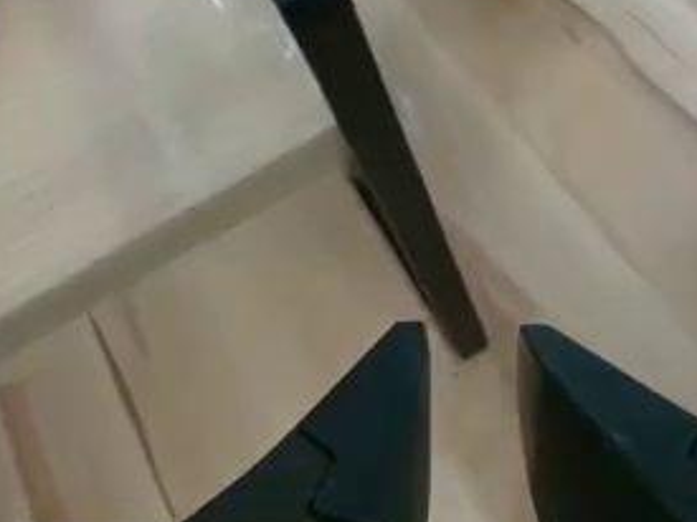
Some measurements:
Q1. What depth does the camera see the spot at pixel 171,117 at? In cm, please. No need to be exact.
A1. 17

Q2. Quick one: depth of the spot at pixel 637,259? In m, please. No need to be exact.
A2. 0.28

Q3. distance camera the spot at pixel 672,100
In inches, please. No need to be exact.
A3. 12

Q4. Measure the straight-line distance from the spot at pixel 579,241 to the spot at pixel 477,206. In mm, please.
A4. 40

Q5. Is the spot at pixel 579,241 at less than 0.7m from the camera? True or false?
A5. True

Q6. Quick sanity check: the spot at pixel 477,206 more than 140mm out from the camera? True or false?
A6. True

